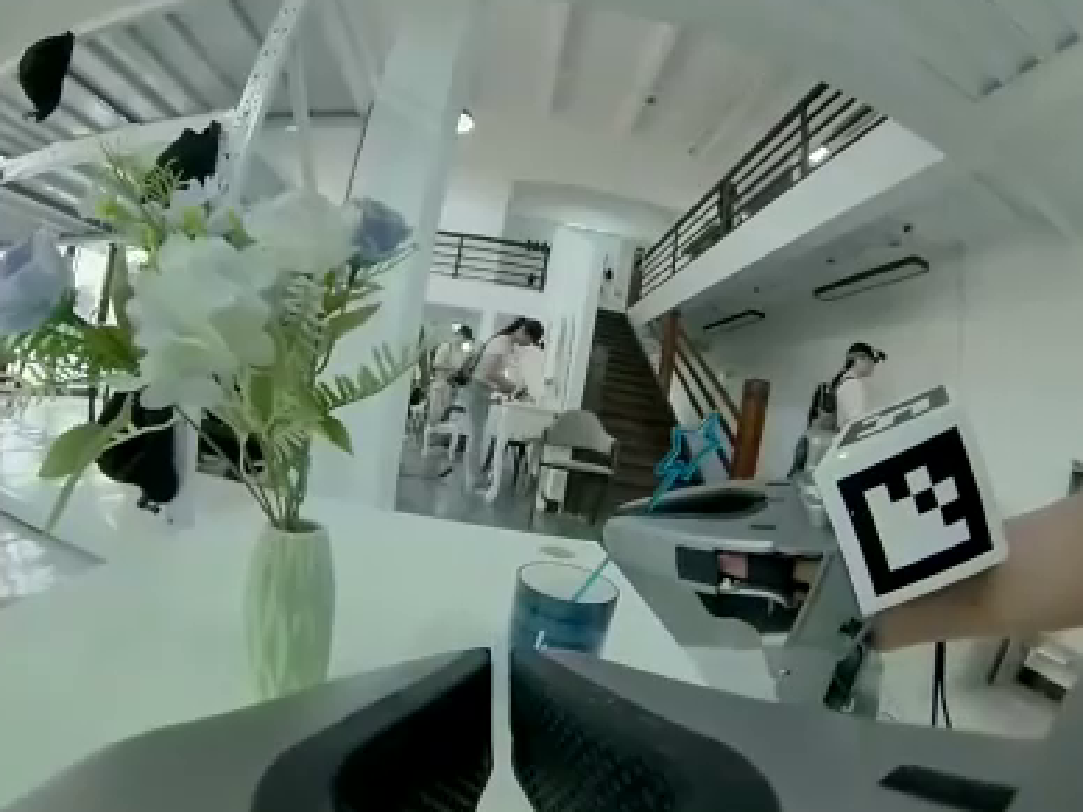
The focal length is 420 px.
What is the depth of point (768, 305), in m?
4.381
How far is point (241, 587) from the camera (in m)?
0.396
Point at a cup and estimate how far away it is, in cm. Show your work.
Pixel: (565, 609)
Edges: (515, 598), (615, 608)
Span in the image = √((615 − 515)² + (608 − 598)²) = 100 px
Real span ≈ 7.3 cm
Distance = focal length × real span ÷ span in the image = 420 × 7.3 ÷ 100 = 30.7 cm
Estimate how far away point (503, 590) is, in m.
0.509
